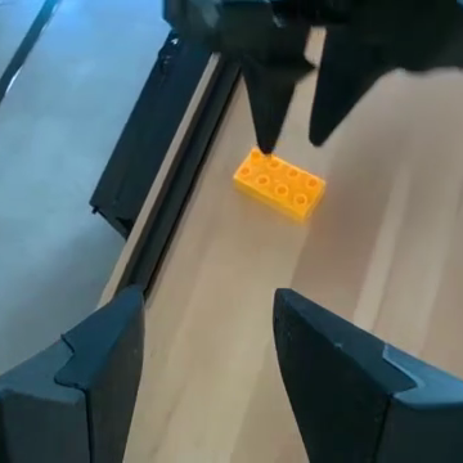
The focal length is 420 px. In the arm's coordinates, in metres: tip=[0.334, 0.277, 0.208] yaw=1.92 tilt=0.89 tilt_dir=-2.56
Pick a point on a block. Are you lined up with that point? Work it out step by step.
Block: at (273, 180)
Spot straight below the gripper: (270, 407)
Gap right in the picture ≈ 0.022 m
Gap up in the picture ≈ 0.165 m
Picture right, in the arm's axes = (cos(yaw), sin(yaw)) = (cos(1.92), sin(1.92)) = (-0.342, 0.940)
Picture up, in the arm's axes = (-sin(yaw), cos(yaw)) = (-0.940, -0.342)
Move = gap right × picture right + gap up × picture up = 0.022 × (-0.342, 0.940) + 0.165 × (-0.940, -0.342) = (-0.163, -0.036) m
Goal = tip + move = (0.334, 0.277) + (-0.163, -0.036) = (0.171, 0.241) m
Length of the move = √((-0.163)² + (-0.036)²) = 0.167 m
Lined up (within 0.02 m)? 0.167 ≥ 0.02, so no
